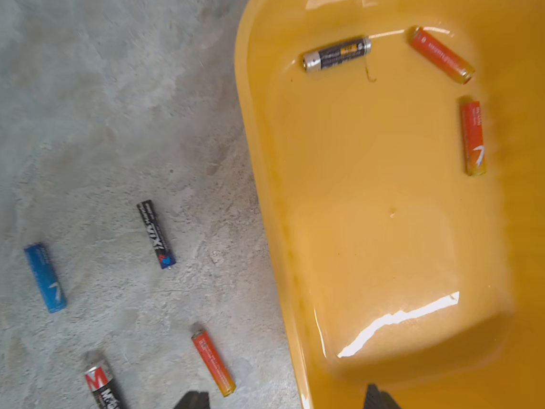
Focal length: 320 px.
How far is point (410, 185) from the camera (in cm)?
20.8
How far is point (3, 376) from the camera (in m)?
0.210
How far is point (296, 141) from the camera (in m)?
0.204
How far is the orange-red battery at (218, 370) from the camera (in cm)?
19.8
